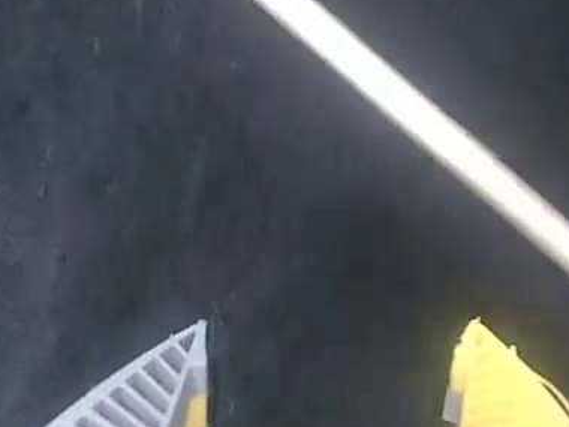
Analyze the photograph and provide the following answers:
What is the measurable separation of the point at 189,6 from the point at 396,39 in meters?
0.048

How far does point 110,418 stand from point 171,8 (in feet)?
0.307

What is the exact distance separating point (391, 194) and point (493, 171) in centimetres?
2.5

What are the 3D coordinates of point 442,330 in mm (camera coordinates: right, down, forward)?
(40, 29, 171)

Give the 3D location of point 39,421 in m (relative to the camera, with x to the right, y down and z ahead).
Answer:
(-0.061, 0.052, 0.168)

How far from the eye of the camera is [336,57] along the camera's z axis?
15.9cm

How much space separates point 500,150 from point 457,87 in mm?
19

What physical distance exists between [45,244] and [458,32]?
0.356ft

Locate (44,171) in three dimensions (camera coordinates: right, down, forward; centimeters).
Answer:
(-5.6, -1.0, 15.9)

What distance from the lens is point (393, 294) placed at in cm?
16.9

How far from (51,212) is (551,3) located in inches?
4.94

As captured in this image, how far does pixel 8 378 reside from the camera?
6.54 inches

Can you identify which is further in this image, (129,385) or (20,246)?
(20,246)

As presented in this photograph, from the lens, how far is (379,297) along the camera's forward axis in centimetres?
16.9

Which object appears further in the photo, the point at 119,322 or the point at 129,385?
the point at 119,322

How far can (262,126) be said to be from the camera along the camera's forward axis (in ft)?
0.526

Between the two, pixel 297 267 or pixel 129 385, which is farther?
pixel 297 267

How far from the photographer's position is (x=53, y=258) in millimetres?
162

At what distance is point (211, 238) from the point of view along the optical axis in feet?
0.538

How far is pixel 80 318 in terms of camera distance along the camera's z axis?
16.5cm

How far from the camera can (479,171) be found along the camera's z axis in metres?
0.165
